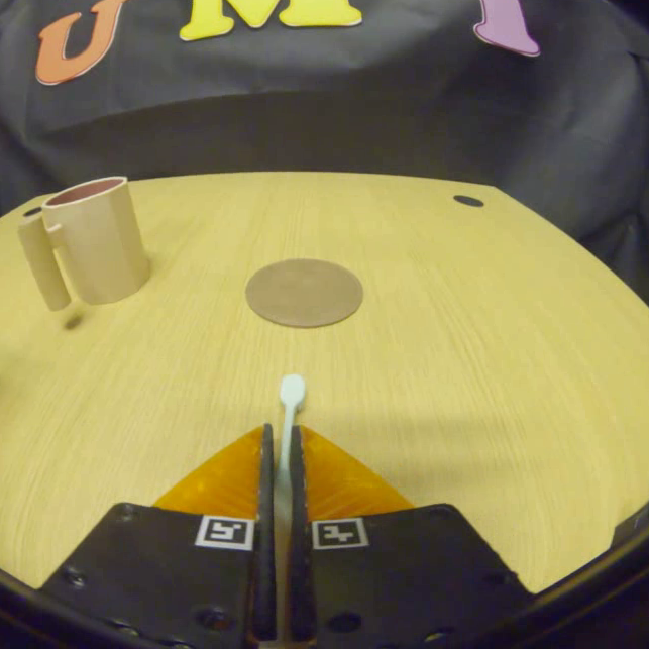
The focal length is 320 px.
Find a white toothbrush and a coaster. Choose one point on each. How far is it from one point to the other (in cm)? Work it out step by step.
White toothbrush: at (290, 407), depth ≈ 17.3 cm
Coaster: at (304, 293), depth ≈ 27.4 cm
Difference in the image plane ≈ 7.4 cm
Depth difference = 27.4 - 17.3 = 10.1 cm
Total distance = √(difference in the image plane² + depth difference²) = √(7.4² + 10.1²) = 12.5 cm
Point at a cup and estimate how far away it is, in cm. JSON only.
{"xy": [91, 240], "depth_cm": 23.3}
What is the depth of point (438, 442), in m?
0.153
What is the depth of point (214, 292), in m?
0.281
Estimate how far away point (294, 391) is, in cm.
18.3
